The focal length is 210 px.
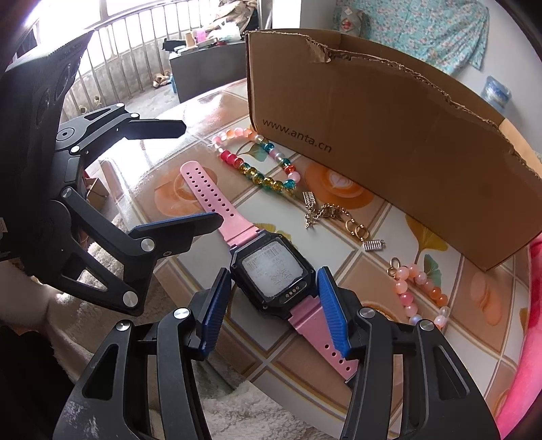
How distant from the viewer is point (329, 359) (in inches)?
3.89

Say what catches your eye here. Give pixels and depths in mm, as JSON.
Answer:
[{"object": "pink-strapped watch", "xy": [272, 274], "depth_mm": 118}]

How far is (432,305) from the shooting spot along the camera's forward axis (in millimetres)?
117

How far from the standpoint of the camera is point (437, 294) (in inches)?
4.75

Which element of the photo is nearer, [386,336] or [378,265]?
[386,336]

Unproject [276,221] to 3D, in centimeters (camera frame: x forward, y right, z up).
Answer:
(15.7, -0.1, 0.1)

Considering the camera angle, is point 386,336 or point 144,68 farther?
point 144,68

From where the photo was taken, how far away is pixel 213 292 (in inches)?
3.60

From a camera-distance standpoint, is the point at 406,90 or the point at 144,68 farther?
the point at 144,68

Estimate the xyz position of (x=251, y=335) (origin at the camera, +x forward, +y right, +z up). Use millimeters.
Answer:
(111, -15, -68)

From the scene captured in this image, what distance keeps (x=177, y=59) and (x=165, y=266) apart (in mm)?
1450

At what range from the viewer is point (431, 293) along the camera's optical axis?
0.12m

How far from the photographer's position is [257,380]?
95 mm

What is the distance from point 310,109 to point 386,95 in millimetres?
67

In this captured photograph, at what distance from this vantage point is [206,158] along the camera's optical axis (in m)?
0.20

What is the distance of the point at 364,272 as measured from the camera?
135 mm

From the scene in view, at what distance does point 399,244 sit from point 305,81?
149 mm

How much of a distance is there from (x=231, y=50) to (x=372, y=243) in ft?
5.05
